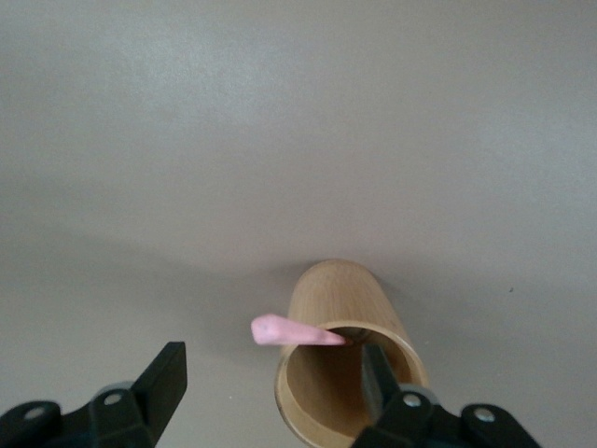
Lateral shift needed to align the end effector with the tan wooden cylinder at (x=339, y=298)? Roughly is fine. 3 centimetres right, roughly.
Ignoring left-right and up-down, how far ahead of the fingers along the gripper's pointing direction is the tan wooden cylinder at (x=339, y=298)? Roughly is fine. 5 centimetres from the fingertips.
